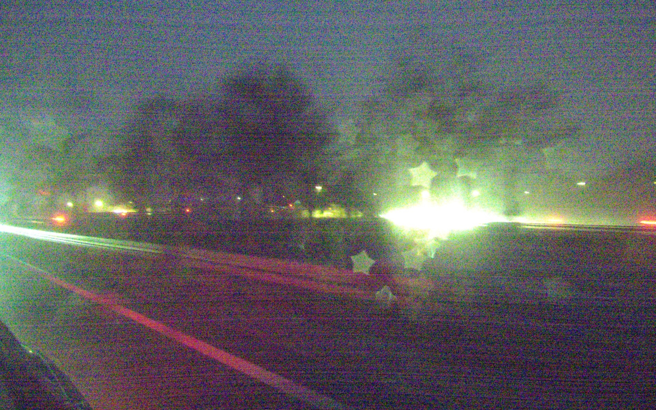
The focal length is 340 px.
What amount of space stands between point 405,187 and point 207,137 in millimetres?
20663

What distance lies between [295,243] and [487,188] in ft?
94.5

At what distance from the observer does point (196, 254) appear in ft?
36.5

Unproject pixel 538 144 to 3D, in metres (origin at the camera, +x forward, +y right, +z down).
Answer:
(27.36, 17.31, -4.67)

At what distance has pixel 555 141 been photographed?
28229mm

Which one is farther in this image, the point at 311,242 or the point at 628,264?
the point at 311,242

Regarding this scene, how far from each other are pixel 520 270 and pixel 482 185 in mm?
31567

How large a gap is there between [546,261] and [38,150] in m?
39.7

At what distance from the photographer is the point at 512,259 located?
990cm

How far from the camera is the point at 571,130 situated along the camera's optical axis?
27194mm

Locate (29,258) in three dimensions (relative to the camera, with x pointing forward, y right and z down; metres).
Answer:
(10.63, -9.15, 1.65)

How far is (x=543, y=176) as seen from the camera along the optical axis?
1057 inches

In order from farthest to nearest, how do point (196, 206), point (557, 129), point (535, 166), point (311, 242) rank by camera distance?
point (196, 206) → point (557, 129) → point (535, 166) → point (311, 242)

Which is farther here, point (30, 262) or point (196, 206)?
point (196, 206)

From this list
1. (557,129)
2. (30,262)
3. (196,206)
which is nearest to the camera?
(30,262)

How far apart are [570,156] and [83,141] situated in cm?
3928

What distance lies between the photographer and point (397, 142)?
34.9 m

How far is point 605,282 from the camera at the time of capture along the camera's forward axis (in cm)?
664

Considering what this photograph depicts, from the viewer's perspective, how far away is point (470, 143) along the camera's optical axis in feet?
81.4

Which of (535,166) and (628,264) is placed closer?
(628,264)

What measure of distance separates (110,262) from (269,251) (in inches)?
194

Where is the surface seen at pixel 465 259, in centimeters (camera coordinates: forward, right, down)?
(1031, 432, 163)

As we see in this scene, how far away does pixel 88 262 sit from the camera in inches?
381
